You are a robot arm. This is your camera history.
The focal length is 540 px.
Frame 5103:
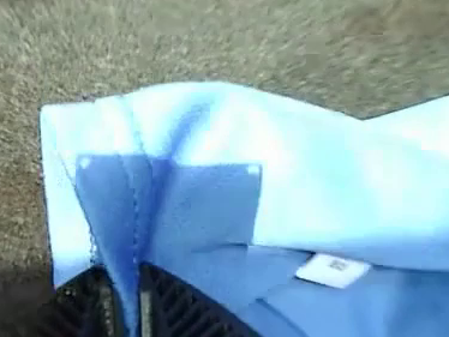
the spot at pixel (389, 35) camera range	0.144 m
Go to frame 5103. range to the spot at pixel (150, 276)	0.123 m
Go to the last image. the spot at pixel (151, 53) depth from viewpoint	0.137 m
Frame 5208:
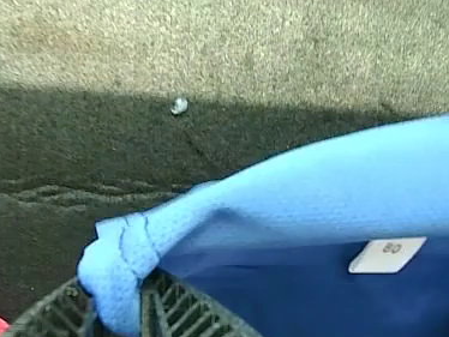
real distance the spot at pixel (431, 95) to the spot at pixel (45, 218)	0.218 m
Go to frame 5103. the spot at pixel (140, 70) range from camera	0.138 m
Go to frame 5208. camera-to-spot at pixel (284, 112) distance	0.304 m
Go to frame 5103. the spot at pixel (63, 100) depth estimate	0.137 m
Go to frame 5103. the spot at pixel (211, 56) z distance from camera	0.140 m
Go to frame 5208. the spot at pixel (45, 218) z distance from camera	0.283 m
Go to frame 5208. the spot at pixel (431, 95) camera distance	0.310 m
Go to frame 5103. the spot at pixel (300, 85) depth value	0.145 m
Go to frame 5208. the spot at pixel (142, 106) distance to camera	0.295 m
